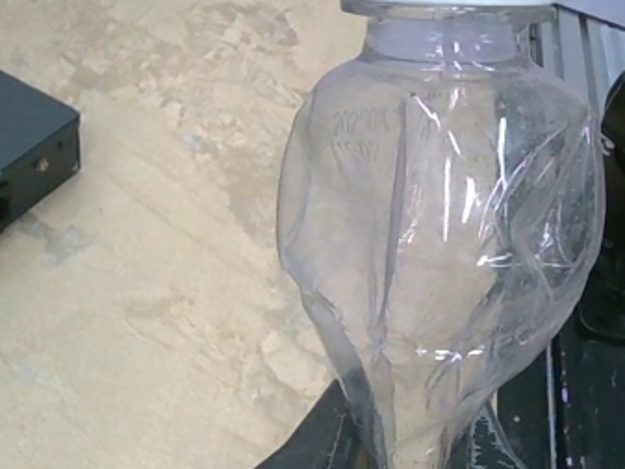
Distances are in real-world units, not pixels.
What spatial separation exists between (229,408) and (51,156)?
0.168 m

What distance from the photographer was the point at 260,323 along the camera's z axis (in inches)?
17.51

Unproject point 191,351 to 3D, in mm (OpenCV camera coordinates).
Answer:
(-60, 60, 426)

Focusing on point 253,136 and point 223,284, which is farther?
point 253,136

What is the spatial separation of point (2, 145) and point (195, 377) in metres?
0.152

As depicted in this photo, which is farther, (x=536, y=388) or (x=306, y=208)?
(x=536, y=388)

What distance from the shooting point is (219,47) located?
0.605 m

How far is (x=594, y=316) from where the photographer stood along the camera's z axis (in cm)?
48.0

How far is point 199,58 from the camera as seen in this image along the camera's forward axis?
59.1 centimetres

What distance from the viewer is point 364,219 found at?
0.377 feet

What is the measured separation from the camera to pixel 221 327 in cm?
43.9

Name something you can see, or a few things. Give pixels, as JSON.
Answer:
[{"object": "clear bottle", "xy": [446, 230]}]

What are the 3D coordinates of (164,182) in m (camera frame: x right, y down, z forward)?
(-0.086, -0.030, 0.502)

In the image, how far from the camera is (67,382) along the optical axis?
15.80 inches

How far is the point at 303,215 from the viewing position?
126mm

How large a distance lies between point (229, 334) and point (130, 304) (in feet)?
0.172

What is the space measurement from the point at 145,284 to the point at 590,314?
0.866 ft
